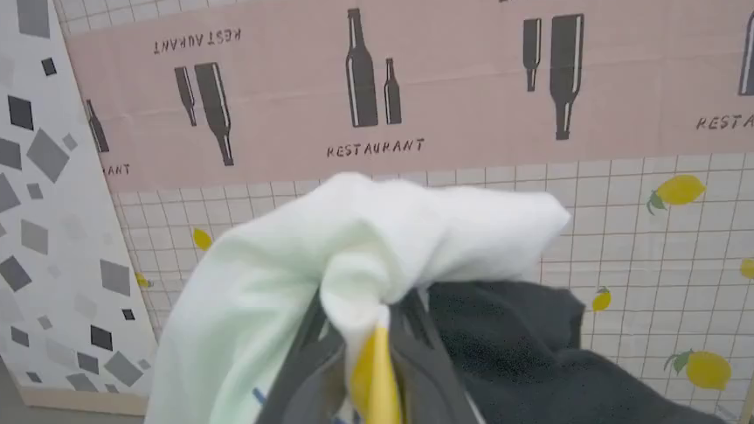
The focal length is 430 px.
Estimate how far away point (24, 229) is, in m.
0.996
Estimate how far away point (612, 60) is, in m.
0.645
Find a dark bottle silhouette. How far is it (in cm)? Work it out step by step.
Position in the image: (565, 41)
Edge pixels: (562, 139), (567, 15)
Span in the image = sqrt((567 - 562)^2 + (139 - 15)^2) = 124 px
True span ≈ 18.4 cm
Depth = focal length * true span / span in the image = 430 * 18.4 / 124 = 63.8 cm
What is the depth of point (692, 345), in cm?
78.6
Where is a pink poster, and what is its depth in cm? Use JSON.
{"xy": [519, 60], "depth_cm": 67.0}
